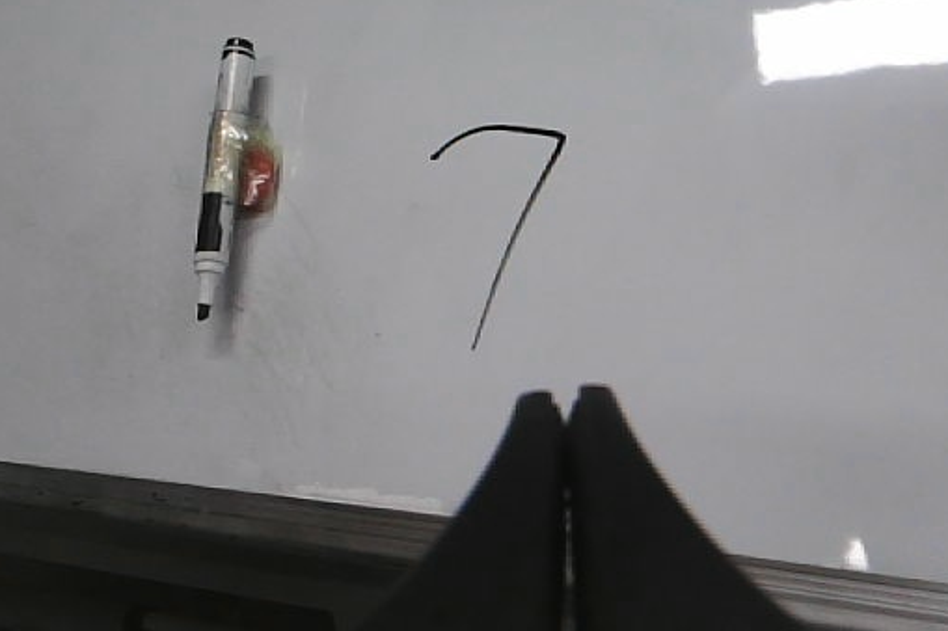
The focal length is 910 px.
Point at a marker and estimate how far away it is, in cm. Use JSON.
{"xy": [228, 127], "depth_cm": 42.7}
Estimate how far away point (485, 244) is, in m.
0.383
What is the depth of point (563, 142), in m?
0.384
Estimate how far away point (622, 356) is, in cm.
34.4
